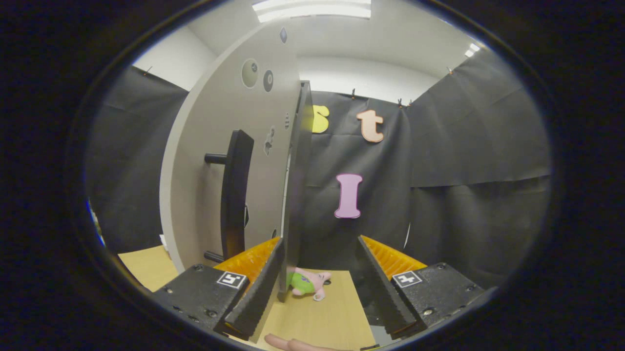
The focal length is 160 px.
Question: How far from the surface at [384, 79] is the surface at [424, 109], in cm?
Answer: 59.0

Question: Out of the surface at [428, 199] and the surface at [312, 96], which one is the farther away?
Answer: surface at [312, 96]

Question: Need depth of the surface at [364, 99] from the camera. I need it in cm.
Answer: 99.3

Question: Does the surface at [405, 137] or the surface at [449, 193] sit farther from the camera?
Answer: surface at [405, 137]

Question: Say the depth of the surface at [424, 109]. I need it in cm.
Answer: 74.1

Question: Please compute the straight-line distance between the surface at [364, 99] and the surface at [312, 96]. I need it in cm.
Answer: 38.4

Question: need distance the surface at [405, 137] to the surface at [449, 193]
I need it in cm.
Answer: 53.4

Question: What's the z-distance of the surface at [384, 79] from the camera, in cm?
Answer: 103.5

